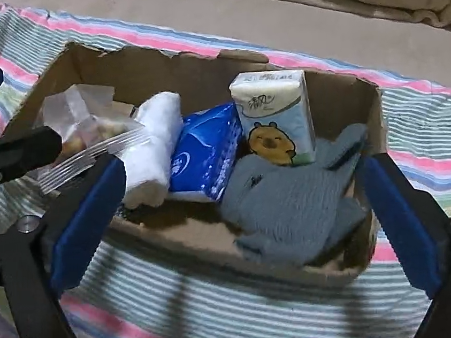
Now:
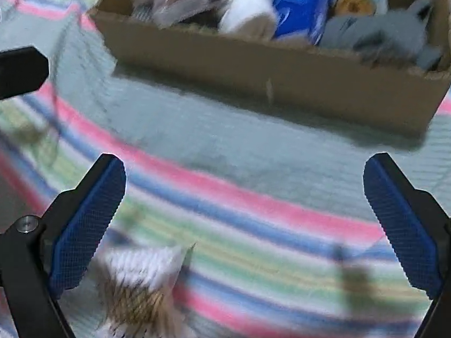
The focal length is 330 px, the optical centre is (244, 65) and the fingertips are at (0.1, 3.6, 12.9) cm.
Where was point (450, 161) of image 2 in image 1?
[388, 305]
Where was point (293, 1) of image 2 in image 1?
[197, 140]
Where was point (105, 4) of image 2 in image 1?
[10, 135]
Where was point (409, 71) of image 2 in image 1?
[306, 269]
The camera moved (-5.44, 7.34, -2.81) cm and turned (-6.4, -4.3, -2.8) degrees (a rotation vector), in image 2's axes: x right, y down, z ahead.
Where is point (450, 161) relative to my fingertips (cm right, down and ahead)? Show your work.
In image 1: (388, 305)
Lens distortion: too large to triangulate
Depth by eye: about 18.3 cm
Right of the camera: about 13.8 cm
Down from the camera: about 6.5 cm
Offset = (right, down, depth) - fingertips = (13.8, 6.5, 18.3) - (0.1, 3.6, 12.9) = (13.7, 2.9, 5.4) cm
Between the fingers? no
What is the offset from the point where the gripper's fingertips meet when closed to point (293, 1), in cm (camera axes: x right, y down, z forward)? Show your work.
In image 1: (197, 140)
Lens distortion: small
Without the rotation = (197, 140) rotated by (6.4, 4.3, 2.8) degrees = (220, 100)
Shift in y = 100 - 1 = 99 px
Pixels from centre = 100 - 65 = 35 px
Depth = (focal length * move down - pixels from centre * move ahead) / shift = (330 * 7.34 - 35 * (-2.81)) / 99 = (2422.2 - (-98.35)) / 99 = 2520.55 / 99 = 25.5 cm
Right of the camera = (x - centre x) * depth / focal length = (293 - 244) * 25.5 / 330 = 3.8 cm
Down from the camera = (y - centre y) * depth / focal length = (1 - 65) * 25.5 / 330 = -4.9 cm
Offset = (right, down, depth) - fingertips = (3.8, -4.9, 25.5) - (0.1, 3.6, 12.9) = (3.7, -8.5, 12.6) cm
Between the fingers? no
